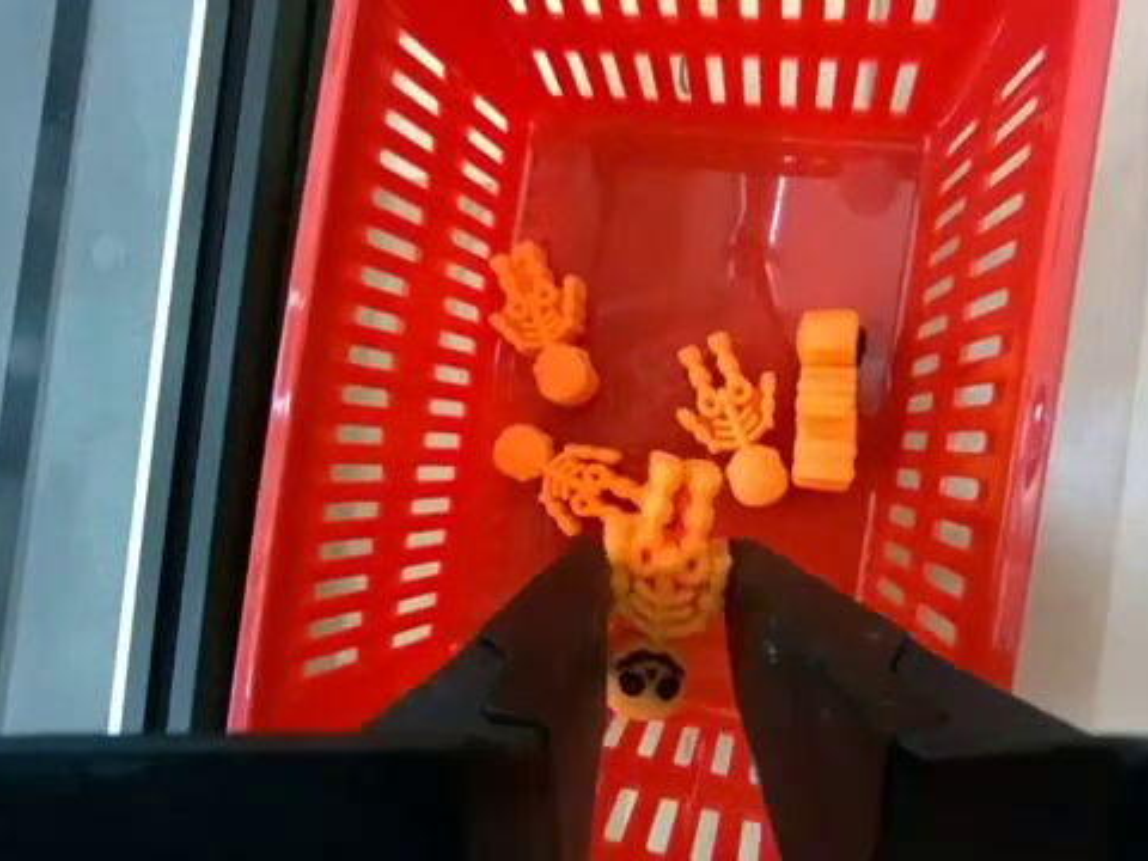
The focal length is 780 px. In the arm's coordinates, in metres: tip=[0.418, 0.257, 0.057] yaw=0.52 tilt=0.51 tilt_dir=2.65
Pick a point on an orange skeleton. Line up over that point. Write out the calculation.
Orange skeleton: pixel (661, 575)
Going straight down, the gripper lands at: (669, 572)
Gap right in the picture: about 0.001 m
Gap up in the picture: about 0.000 m
Picture right, in the arm's axes = (cos(yaw), sin(yaw)) = (cos(0.52), sin(0.52)) = (0.868, 0.497)
Picture up, in the arm's axes = (-sin(yaw), cos(yaw)) = (-0.497, 0.868)
Move = gap right * picture right + gap up * picture up = 0.001 * (0.868, 0.497) + 0.000 * (-0.497, 0.868) = (0.001, 0.000) m
New position = tip + move = (0.418, 0.257) + (0.001, 0.000) = (0.419, 0.257) m
Length of the move = sqrt(0.001^2 + 0.000^2) = 0.001 m
Already lined up (within 0.02 m)? 0.001 < 0.02, so yes
